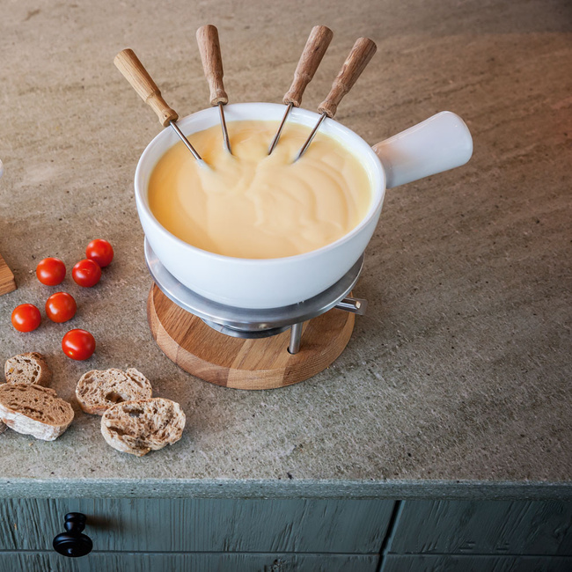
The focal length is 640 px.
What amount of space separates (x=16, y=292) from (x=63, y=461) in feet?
0.95

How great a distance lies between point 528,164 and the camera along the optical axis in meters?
1.20

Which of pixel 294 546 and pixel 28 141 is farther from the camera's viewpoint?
pixel 28 141

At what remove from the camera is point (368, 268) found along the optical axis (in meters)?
1.00

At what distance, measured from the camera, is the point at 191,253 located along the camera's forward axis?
2.02 ft

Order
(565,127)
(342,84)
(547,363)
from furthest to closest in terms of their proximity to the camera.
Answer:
(565,127) → (547,363) → (342,84)

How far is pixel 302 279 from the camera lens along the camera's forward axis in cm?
64

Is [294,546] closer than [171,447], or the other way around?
[171,447]

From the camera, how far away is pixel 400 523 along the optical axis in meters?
0.87

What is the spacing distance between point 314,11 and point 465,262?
0.90 m

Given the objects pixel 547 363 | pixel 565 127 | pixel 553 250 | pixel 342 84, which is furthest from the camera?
pixel 565 127

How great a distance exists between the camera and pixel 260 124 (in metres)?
0.78

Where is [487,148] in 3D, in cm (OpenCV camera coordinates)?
(39, -26, 123)

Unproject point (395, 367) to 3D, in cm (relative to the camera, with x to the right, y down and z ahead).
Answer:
(15, 11, 86)

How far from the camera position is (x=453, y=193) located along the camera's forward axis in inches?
44.6

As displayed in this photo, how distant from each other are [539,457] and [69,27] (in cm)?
135

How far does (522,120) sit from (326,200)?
0.79 metres

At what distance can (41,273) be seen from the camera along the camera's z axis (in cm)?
90

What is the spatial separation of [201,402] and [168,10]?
1140 millimetres

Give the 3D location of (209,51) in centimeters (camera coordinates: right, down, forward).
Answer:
(-9, -27, 75)

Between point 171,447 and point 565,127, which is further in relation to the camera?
point 565,127

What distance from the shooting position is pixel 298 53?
144 cm

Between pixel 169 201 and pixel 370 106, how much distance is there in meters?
0.74
